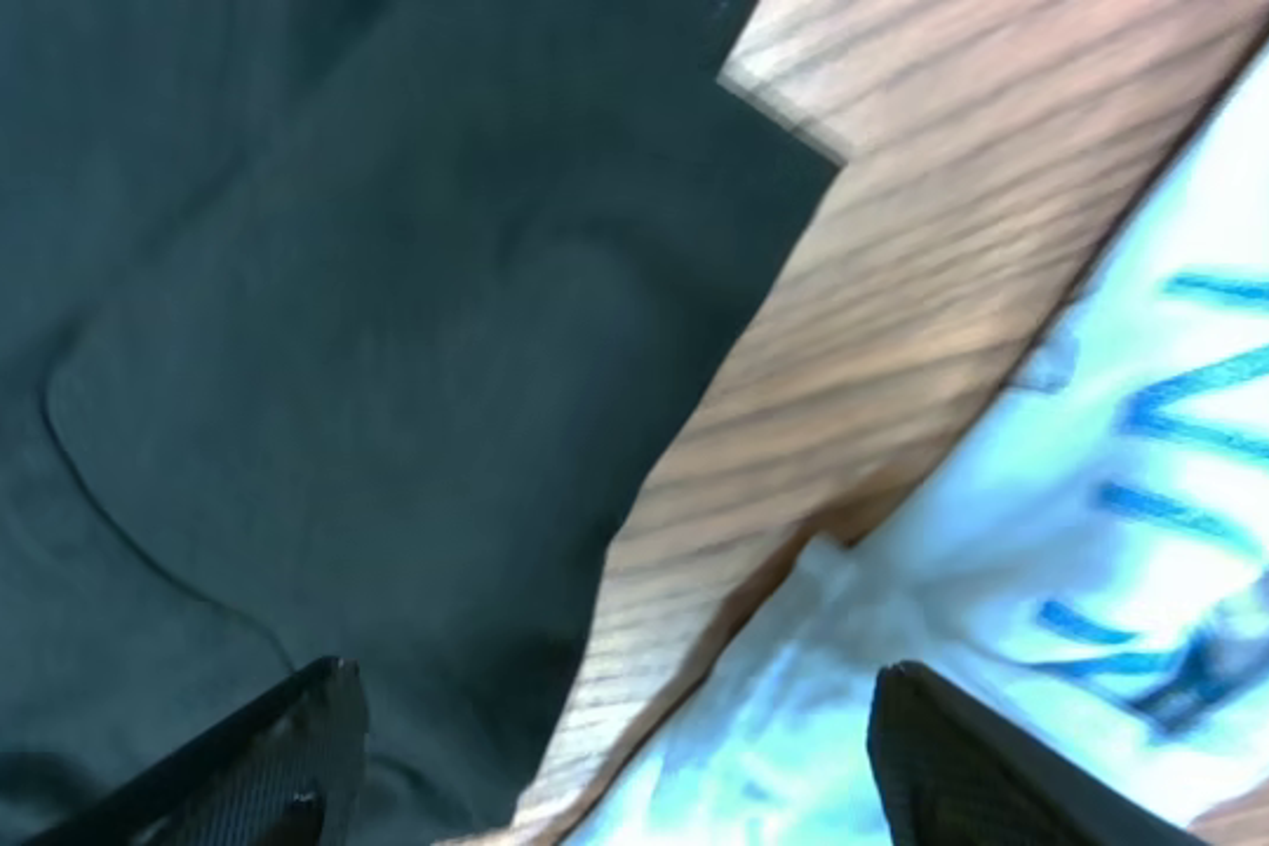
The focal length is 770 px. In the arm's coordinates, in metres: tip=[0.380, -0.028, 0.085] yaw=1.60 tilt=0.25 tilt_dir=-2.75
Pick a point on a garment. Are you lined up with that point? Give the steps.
Garment: at (1117, 572)
Spot straight below the gripper: (651, 492)
Gap right in the picture ≈ 0.095 m
Gap up in the picture ≈ -0.007 m
Picture right, in the arm's axes = (cos(yaw), sin(yaw)) = (cos(1.60), sin(1.60)) = (-0.029, 1.000)
Picture up, in the arm's axes = (-sin(yaw), cos(yaw)) = (-1.000, -0.029)
Move = gap right × picture right + gap up × picture up = 0.095 × (-0.029, 1.000) + (-0.007) × (-1.000, -0.029) = (0.004, 0.095) m
New position = tip + move = (0.380, -0.028) + (0.004, 0.095) = (0.384, 0.067) m
Length of the move = √(0.004² + 0.095²) = 0.095 m
Lined up (within 0.02 m)? 0.095 ≥ 0.02, so no
